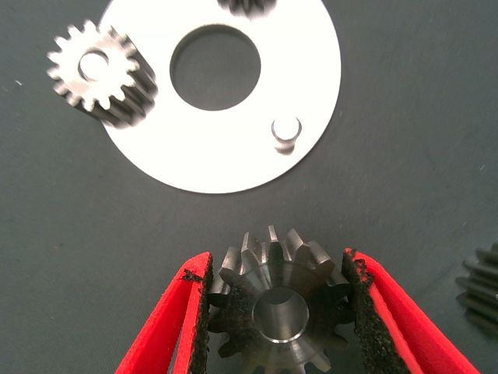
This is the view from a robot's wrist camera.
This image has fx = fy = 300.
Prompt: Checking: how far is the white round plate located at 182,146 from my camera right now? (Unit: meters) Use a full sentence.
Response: In camera coordinates, the white round plate located at 182,146 has a depth of 0.164 m.

